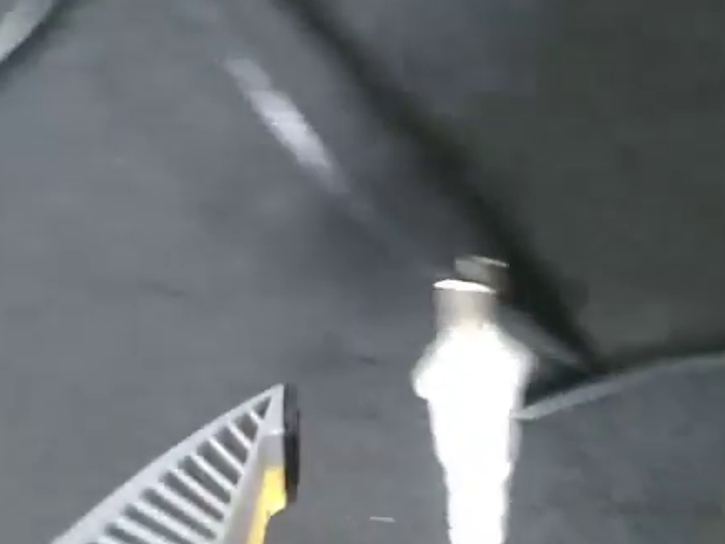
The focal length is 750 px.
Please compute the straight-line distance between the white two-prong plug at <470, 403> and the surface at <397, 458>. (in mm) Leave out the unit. 20
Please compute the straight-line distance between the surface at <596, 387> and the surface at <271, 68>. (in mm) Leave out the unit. 85
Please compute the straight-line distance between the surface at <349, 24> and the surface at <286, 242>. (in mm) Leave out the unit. 42
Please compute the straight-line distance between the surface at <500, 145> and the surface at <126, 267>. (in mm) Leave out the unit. 79
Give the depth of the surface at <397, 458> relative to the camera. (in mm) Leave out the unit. 151
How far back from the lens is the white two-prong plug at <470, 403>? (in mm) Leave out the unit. 142
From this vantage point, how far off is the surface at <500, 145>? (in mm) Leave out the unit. 137
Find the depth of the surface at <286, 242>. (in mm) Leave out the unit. 148
